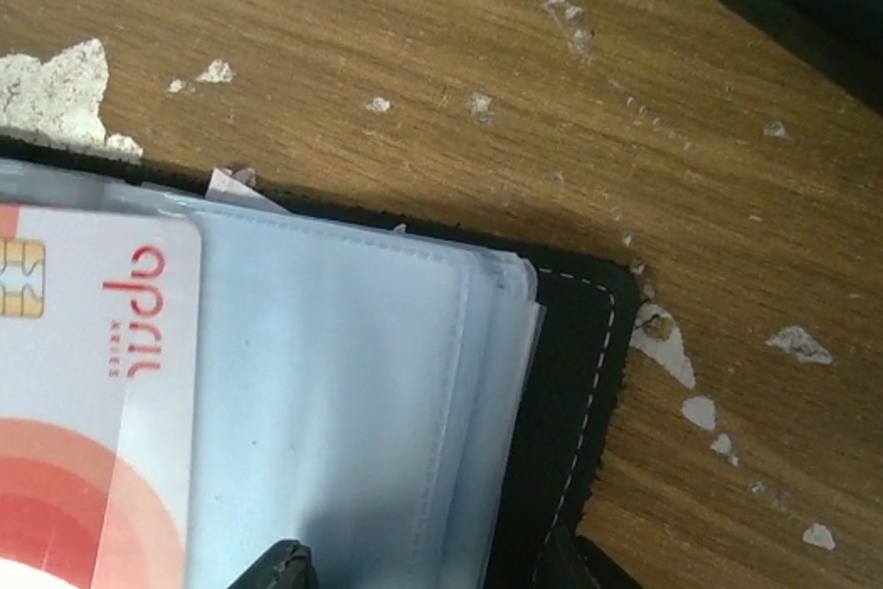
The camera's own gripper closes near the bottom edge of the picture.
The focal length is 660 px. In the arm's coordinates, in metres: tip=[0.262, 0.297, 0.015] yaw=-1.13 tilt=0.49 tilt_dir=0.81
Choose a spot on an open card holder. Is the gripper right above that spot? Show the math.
Open card holder: at (360, 433)
Spot straight below the gripper: (433, 577)
Error right in the image ≈ -0.009 m
Error up in the image ≈ 0.022 m
Image right, in the arm's axes = (cos(yaw), sin(yaw)) = (cos(-1.13), sin(-1.13)) = (0.427, -0.904)
Image up, in the arm's axes = (-sin(yaw), cos(yaw)) = (0.904, 0.427)
Move = error right * image right + error up * image up = -0.009 * (0.427, -0.904) + 0.022 * (0.904, 0.427) = (0.016, 0.018) m
New position = tip + move = (0.262, 0.297) + (0.016, 0.018) = (0.278, 0.315) m
Distance to move = sqrt(0.016^2 + 0.018^2) = 0.024 m
Lined up (within 0.02 m)? 0.024 >= 0.02, so no
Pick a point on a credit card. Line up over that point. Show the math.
Credit card: at (41, 450)
Spot straight below the gripper: (433, 577)
Error right in the image ≈ -0.058 m
Error up in the image ≈ 0.020 m
Image right, in the arm's axes = (cos(yaw), sin(yaw)) = (cos(-1.13), sin(-1.13)) = (0.427, -0.904)
Image up, in the arm's axes = (-sin(yaw), cos(yaw)) = (0.904, 0.427)
Move = error right * image right + error up * image up = -0.058 * (0.427, -0.904) + 0.020 * (0.904, 0.427) = (-0.007, 0.061) m
New position = tip + move = (0.262, 0.297) + (-0.007, 0.061) = (0.255, 0.358) m
Distance to move = sqrt((-0.007)^2 + 0.061^2) = 0.061 m
Lined up already (within 0.02 m)? 0.061 >= 0.02, so no
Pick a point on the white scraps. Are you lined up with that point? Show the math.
White scraps: at (32, 88)
Spot straight below the gripper: (433, 577)
Error right in the image ≈ -0.069 m
Error up in the image ≈ 0.079 m
Image right, in the arm's axes = (cos(yaw), sin(yaw)) = (cos(-1.13), sin(-1.13)) = (0.427, -0.904)
Image up, in the arm's axes = (-sin(yaw), cos(yaw)) = (0.904, 0.427)
Move = error right * image right + error up * image up = -0.069 * (0.427, -0.904) + 0.079 * (0.904, 0.427) = (0.042, 0.096) m
New position = tip + move = (0.262, 0.297) + (0.042, 0.096) = (0.304, 0.393) m
Distance to move = sqrt(0.042^2 + 0.096^2) = 0.105 m
Lined up (within 0.02 m)? 0.105 >= 0.02, so no
